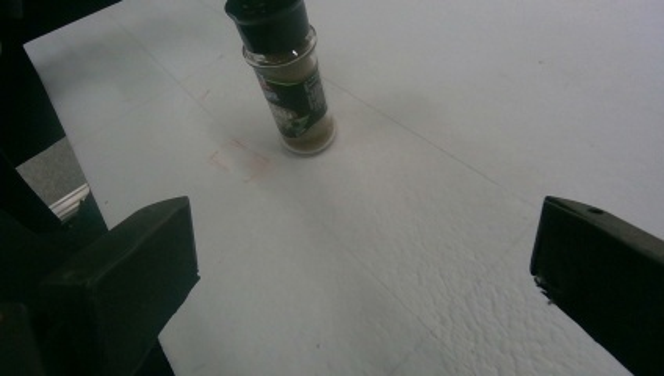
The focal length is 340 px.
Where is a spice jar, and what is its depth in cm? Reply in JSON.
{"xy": [277, 33], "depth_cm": 16.8}
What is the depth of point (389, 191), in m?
0.214
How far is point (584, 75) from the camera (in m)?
0.241
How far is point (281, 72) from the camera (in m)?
0.185
